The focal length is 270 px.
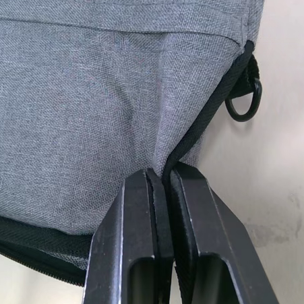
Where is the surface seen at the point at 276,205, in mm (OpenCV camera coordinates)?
(49, 21, 107)

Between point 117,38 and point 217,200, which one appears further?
point 117,38

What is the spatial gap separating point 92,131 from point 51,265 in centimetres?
5.3

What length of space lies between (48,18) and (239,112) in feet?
0.299

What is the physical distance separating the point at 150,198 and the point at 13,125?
0.227 feet

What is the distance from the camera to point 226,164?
11.3 centimetres

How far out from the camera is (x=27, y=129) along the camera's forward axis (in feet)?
0.337

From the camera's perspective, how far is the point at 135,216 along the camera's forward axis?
0.211ft

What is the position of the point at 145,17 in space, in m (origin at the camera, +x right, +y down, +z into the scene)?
(-0.002, -0.051, 0.100)

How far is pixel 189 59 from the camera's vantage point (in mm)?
88

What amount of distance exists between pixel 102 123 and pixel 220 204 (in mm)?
52

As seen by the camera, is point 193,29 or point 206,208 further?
point 193,29

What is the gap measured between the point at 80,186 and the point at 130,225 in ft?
0.131

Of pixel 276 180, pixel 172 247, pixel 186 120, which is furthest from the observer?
pixel 276 180

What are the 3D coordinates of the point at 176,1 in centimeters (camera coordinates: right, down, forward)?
(0.9, -5.7, 10.0)

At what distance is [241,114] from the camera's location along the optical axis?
0.110 m

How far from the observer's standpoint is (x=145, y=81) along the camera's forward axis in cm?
10.0

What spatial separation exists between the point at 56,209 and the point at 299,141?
0.099 m

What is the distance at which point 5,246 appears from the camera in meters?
0.102

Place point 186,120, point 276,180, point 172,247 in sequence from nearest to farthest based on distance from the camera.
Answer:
point 172,247
point 186,120
point 276,180

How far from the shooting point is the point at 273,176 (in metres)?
0.110

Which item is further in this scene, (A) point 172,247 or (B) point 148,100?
(B) point 148,100

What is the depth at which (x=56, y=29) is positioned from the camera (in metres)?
0.110
